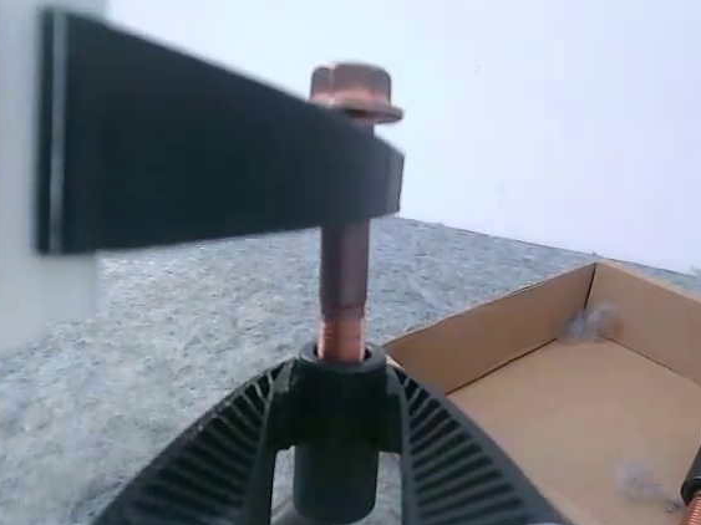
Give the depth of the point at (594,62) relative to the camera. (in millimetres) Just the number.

397

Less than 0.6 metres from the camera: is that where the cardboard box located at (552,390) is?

yes

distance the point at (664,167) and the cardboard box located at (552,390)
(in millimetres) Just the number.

214

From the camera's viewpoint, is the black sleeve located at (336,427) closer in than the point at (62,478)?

yes

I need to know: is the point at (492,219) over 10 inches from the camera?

yes

